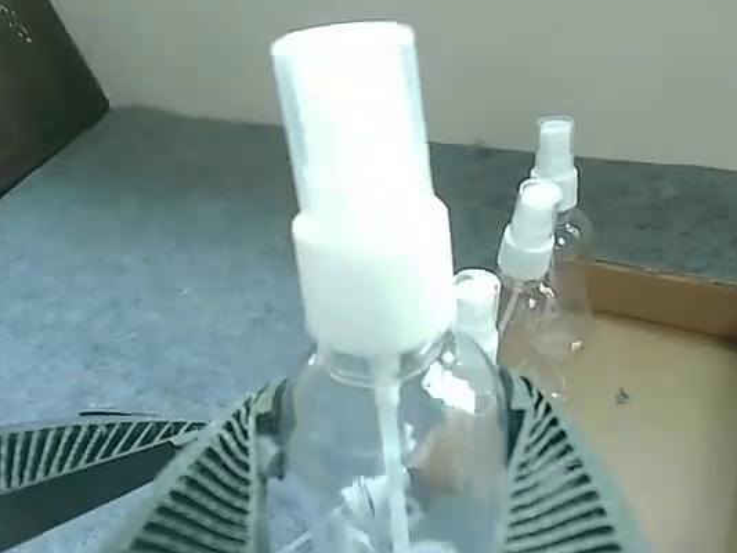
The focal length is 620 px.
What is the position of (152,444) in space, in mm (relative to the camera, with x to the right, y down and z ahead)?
(-56, 44, 168)

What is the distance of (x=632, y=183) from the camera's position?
0.45 metres

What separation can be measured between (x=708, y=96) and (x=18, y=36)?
2.095ft

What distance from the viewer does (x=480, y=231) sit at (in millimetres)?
457

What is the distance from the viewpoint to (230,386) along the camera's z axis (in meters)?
0.41

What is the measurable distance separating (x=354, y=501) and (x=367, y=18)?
469 millimetres

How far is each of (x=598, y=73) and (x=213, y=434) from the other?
42.3 cm

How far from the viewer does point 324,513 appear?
112 mm

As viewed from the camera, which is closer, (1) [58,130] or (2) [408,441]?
(2) [408,441]

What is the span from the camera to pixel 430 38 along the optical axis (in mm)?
490

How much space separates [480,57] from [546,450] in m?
0.43

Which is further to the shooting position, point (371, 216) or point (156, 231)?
point (156, 231)

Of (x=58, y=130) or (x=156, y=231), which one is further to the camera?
(x=58, y=130)

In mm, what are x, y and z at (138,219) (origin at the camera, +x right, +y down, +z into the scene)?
(-207, -52, 582)

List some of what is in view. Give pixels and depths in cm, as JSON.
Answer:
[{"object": "capped bottle", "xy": [376, 476], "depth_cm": 10.4}]

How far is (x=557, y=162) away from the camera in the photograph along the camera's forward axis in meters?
0.28

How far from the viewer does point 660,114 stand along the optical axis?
0.44 metres

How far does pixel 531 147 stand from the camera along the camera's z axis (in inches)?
19.97
